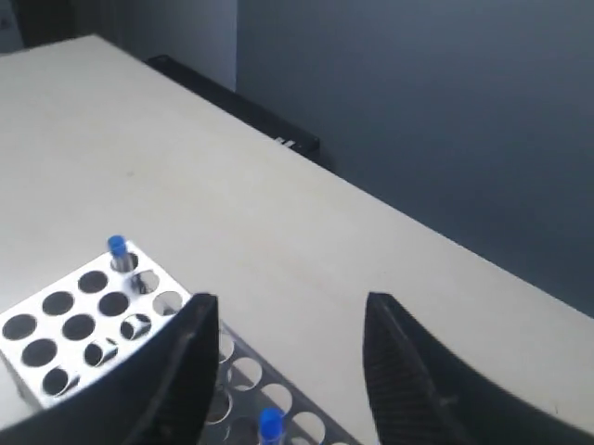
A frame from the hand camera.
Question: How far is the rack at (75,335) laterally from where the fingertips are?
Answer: 14.2cm left

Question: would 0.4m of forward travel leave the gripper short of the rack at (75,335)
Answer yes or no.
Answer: No

